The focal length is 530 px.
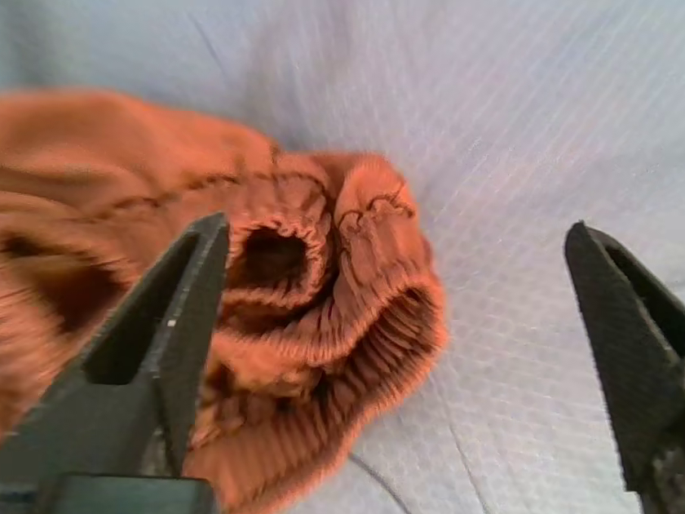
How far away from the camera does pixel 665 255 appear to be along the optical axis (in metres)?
0.254

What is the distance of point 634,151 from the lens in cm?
24.5

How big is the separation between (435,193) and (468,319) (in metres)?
0.060

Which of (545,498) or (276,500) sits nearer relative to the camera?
(276,500)

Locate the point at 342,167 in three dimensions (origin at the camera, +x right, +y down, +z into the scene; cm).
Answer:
(0.0, -3.4, 19.7)

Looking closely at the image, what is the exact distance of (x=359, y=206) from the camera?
0.606ft

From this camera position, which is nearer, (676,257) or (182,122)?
(182,122)

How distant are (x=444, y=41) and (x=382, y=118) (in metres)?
0.043

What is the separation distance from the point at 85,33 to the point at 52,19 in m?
0.012

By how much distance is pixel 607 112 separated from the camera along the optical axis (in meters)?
0.240

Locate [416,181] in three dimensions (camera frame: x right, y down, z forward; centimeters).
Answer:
(3.2, -3.2, 22.3)

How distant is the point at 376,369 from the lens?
0.190m

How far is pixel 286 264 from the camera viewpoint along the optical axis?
193 millimetres

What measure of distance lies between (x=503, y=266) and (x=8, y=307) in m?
0.191

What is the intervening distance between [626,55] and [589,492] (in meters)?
0.217

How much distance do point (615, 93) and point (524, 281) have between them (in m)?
0.098

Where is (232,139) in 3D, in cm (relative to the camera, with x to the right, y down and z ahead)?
(-4.0, -4.3, 19.3)

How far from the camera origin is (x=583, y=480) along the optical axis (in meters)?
0.264

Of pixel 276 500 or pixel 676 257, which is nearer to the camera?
pixel 276 500

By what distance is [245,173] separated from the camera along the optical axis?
0.629 feet

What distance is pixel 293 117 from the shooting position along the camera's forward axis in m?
0.211
